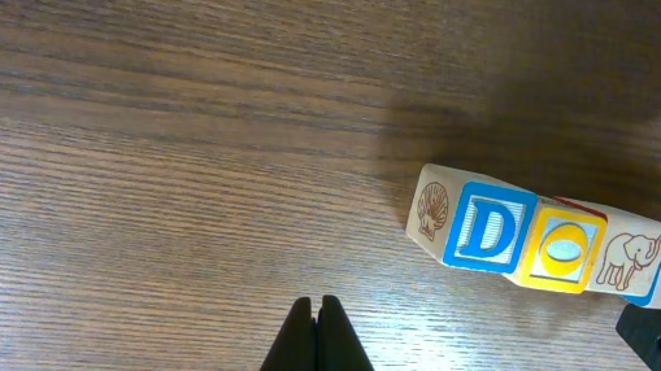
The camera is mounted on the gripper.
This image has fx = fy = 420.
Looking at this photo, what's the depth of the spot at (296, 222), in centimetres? 16 cm.
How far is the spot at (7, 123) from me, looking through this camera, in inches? 5 in.
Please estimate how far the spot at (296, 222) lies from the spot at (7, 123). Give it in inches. 4 in.
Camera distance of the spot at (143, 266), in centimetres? 15 cm.
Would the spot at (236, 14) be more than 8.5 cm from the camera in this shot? Yes.
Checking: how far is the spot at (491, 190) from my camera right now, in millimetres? 140 mm.
